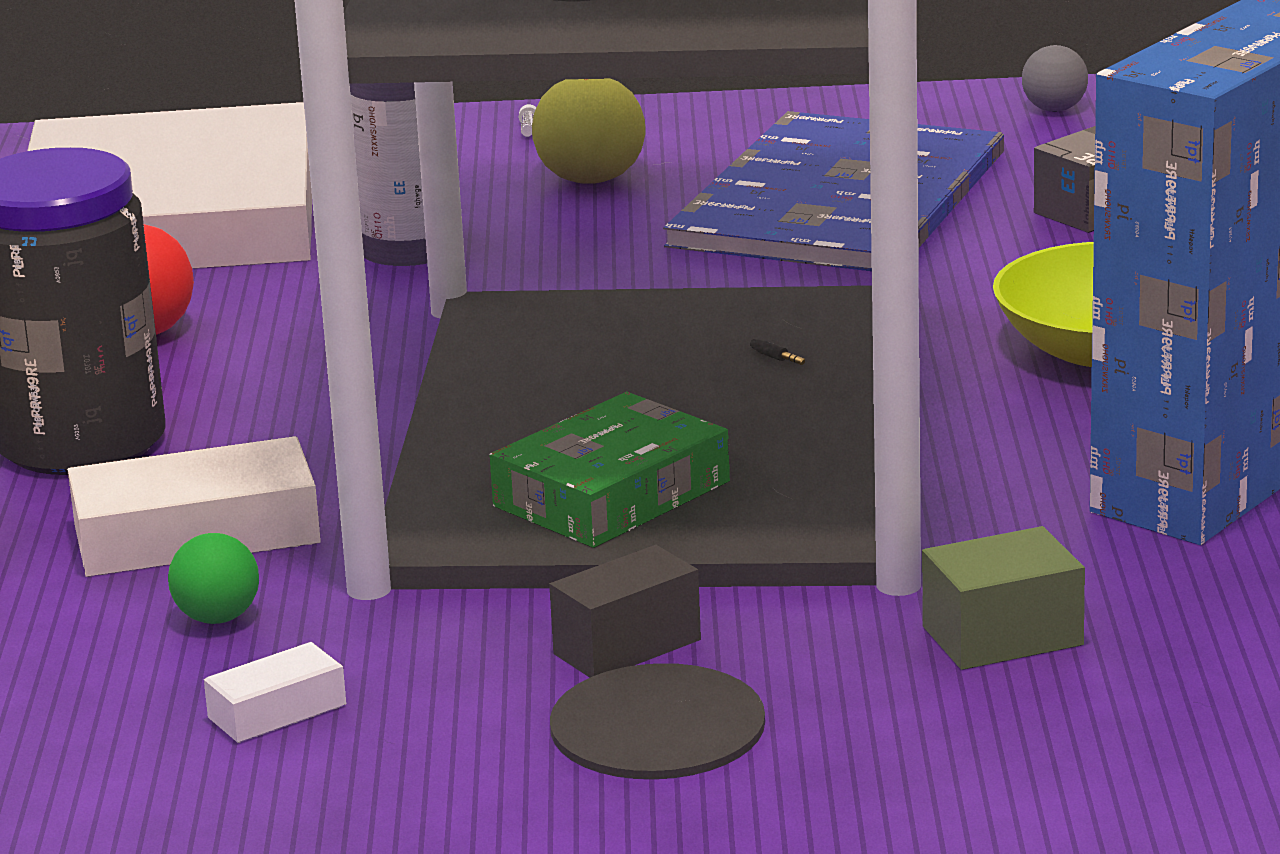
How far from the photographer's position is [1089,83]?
2092 millimetres

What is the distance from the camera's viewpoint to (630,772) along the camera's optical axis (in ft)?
4.457

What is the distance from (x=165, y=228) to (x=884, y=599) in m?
0.557

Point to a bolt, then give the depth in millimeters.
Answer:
(526, 119), 2046 millimeters

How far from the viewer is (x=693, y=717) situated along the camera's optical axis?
1.394 metres

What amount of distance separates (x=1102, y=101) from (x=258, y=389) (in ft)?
1.588

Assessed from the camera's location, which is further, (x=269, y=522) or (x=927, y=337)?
(x=927, y=337)

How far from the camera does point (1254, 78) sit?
57.31 inches

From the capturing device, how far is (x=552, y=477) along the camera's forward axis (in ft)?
5.003

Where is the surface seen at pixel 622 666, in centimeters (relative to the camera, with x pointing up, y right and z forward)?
(-10.2, -0.7, 144.1)

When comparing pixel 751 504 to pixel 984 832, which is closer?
pixel 984 832

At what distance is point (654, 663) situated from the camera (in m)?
1.445

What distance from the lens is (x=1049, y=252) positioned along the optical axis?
69.23 inches

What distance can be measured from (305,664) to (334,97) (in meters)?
0.236

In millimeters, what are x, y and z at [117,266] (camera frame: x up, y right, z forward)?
(76, -247, 1606)

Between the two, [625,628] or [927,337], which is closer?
[625,628]

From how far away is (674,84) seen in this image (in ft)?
13.465

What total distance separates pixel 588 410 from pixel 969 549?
0.743 ft
